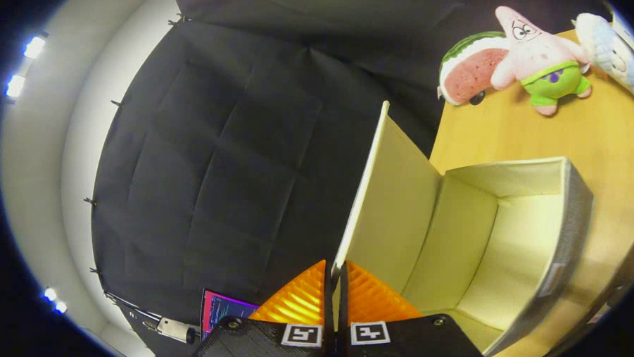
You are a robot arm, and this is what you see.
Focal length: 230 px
Input: how far away is pixel (464, 244) from the camera in this shot
Report lengths in cm. Reply in plain English.
Output: Along the camera's viewing axis, pixel (464, 244) is 26.0 cm out.
Input: How far are pixel (239, 129) and pixel (431, 120) from each other (cm)? Reply in plain English.
Output: The Euclidean distance from pixel (239, 129) to pixel (431, 120) measures 87.6 cm.
Input: For the log: distance between pixel (495, 26) and pixel (307, 61) (cm)? Reply in plain English.
Output: Pixel (495, 26) and pixel (307, 61) sit about 80.3 cm from each other.
